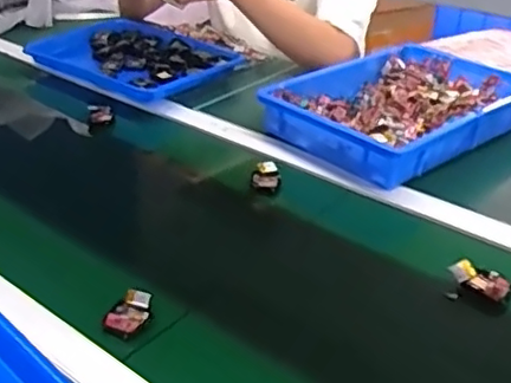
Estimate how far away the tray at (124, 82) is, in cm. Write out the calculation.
Endpoints: (25, 47), (243, 62)
Real span ≈ 39.7 cm
Span in the image = √((243 - 25)² + (62 - 47)²) = 219 px
Focal length ≈ 690 px
Distance = focal length × real span / span in the image = 690 × 39.7 / 219 = 125.1 cm
